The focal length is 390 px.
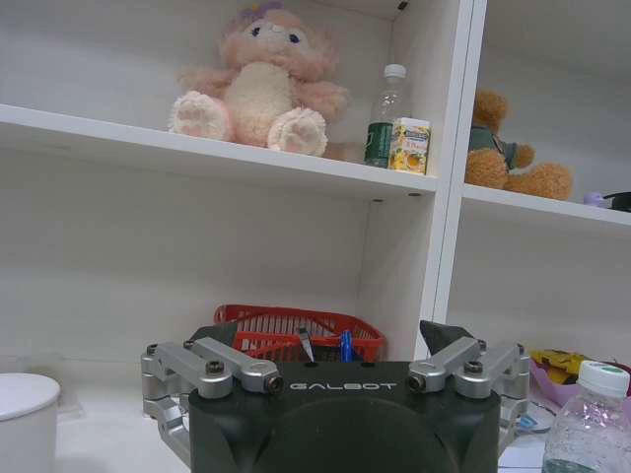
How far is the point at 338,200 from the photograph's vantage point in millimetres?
711

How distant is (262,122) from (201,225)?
0.744 feet

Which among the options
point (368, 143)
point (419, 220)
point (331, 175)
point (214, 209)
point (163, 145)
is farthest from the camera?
point (214, 209)

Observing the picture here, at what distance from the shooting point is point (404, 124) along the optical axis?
516 millimetres

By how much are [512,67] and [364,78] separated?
1.049 ft

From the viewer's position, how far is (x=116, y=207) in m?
0.636

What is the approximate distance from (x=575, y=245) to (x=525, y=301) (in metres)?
0.165

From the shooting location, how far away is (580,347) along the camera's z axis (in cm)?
83.7

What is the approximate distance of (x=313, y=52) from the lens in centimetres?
59.1

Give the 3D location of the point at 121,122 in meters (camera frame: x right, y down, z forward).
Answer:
(-0.313, -0.193, 0.633)

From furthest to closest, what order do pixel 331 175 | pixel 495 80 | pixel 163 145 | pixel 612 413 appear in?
1. pixel 495 80
2. pixel 331 175
3. pixel 163 145
4. pixel 612 413

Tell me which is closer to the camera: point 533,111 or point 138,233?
point 138,233

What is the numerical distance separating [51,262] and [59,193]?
0.112 m

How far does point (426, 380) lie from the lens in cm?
12.2

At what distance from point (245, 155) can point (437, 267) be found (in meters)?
0.277

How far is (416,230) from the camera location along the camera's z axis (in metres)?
0.530

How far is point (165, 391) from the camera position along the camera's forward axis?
160mm

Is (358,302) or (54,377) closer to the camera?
(54,377)

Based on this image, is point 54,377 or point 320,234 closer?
point 54,377

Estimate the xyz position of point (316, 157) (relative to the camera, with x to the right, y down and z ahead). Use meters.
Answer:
(0.007, -0.104, 0.490)

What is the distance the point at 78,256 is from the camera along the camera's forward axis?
62.6 centimetres

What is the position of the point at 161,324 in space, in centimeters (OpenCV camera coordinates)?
(-25.6, 14.6, 65.6)

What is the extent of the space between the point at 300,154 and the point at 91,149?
10.71 inches
